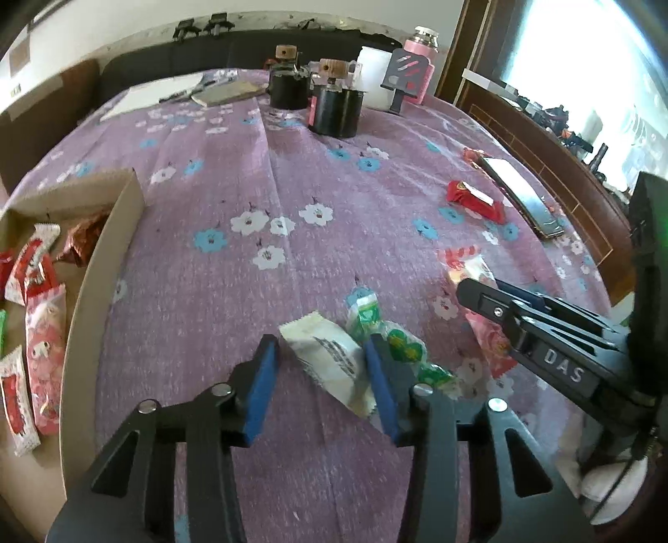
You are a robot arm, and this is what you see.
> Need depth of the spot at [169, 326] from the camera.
It's 122 millimetres away.
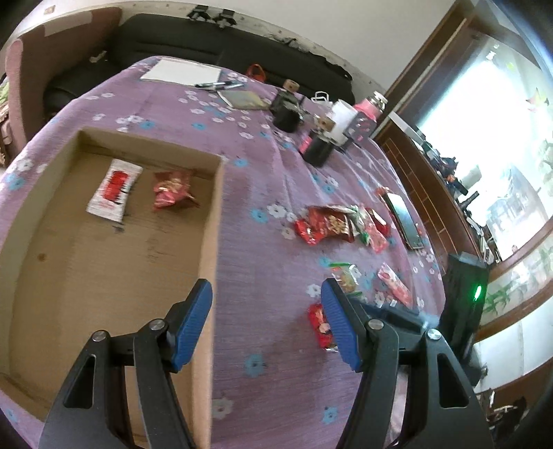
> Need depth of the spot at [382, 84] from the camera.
It's 1388 millimetres away.
